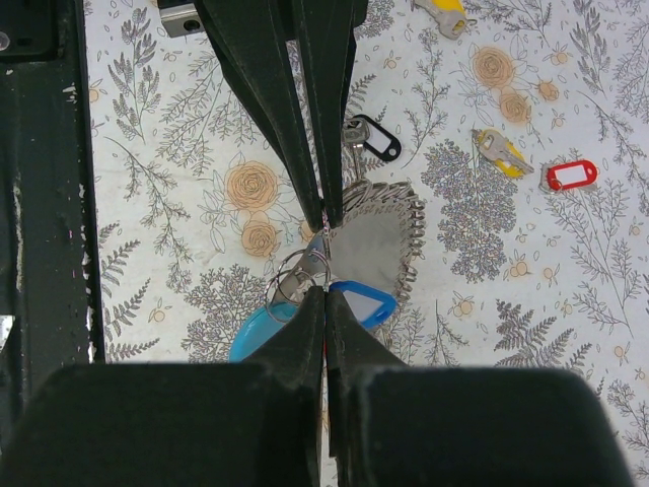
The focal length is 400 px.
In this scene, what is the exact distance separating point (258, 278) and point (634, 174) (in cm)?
34.5

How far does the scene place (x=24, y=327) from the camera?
26.8 cm

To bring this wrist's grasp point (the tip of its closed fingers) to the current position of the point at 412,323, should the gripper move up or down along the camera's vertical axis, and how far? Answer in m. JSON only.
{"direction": "down", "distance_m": 0.039}

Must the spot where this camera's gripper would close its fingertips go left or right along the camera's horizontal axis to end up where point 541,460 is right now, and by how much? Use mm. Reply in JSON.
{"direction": "right", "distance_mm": 17}

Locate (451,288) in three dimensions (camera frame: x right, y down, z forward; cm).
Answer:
(9.8, 3.2, 31.5)

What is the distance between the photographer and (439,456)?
0.030 m

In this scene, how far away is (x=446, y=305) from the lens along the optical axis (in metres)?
0.313

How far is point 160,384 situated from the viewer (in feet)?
0.108

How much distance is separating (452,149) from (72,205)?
297 mm

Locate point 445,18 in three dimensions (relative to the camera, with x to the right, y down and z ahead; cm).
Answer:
(10.3, -20.2, 34.6)

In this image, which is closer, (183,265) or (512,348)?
(183,265)

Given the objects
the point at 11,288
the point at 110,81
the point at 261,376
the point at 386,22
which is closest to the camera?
the point at 261,376

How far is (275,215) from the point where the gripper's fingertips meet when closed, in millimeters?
165

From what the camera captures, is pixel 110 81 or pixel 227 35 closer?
pixel 227 35

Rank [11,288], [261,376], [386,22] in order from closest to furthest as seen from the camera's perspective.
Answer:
[261,376]
[11,288]
[386,22]

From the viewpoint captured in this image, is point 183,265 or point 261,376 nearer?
point 261,376

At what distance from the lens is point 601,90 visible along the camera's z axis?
0.361 m

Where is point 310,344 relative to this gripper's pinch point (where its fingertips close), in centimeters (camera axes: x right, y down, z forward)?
(-0.3, 0.3, -5.9)

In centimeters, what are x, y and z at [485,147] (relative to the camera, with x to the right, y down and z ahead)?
(13.3, -8.5, 33.4)

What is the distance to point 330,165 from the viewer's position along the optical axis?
126mm

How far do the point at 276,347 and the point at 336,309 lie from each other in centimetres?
3.1

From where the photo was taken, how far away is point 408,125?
0.329 meters

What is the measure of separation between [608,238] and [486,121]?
0.148 m

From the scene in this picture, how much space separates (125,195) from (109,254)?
0.146 ft

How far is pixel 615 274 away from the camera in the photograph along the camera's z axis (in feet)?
1.106

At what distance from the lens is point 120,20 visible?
30.8 cm

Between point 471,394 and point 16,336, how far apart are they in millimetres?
326
